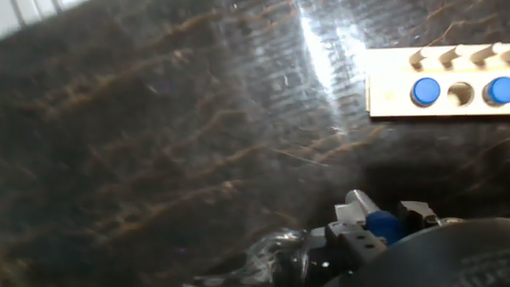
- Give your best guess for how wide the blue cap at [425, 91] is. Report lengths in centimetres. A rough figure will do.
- Approx. 2 cm
